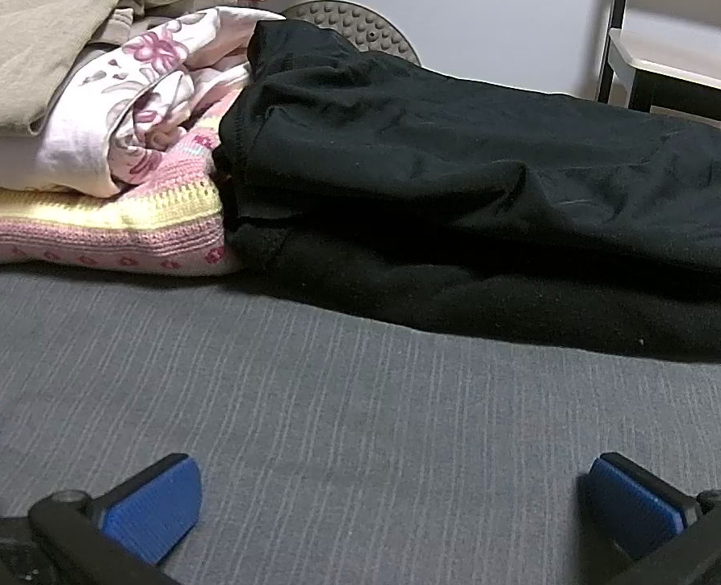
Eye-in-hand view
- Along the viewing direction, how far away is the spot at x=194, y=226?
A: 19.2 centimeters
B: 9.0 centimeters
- A
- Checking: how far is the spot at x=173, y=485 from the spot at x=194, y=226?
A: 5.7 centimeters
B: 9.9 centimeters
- B
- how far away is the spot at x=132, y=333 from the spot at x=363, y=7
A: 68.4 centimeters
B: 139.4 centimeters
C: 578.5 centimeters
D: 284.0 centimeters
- B
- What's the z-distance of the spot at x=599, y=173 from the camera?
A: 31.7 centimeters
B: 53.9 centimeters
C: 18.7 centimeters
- C
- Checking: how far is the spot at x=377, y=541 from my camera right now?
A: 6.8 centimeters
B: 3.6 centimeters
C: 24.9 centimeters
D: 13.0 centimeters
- D
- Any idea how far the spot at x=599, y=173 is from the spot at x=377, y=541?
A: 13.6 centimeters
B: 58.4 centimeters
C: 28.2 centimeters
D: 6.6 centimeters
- A
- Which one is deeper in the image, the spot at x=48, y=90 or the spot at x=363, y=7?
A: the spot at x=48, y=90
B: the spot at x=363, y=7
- B
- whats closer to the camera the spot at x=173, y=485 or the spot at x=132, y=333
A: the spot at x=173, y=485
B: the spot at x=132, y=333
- A
